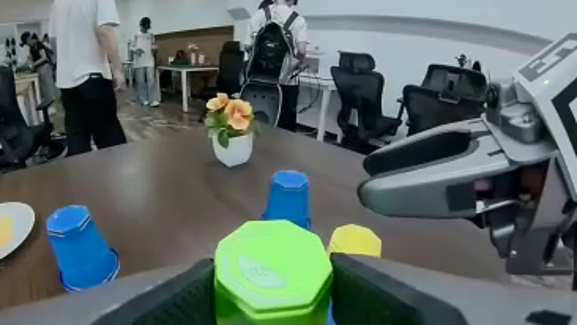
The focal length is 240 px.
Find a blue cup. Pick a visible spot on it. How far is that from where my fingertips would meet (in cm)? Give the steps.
Where the fingertips would meet: pixel (286, 247), depth ≈ 11.0 cm
Blue cup: pixel (290, 186), depth ≈ 29.4 cm
Forward = object depth − fingertip depth = 29.4 − 11.0 = 18.4 cm
Right of the fingertips ≈ 1.8 cm
Down from the fingertips ≈ 0.9 cm
Distance = √(forward² + right² + down²) = √(18.4² + 1.8² + 0.9²) = 18.5 cm
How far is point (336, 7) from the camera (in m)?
2.350
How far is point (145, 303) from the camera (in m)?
0.064
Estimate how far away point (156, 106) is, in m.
3.990
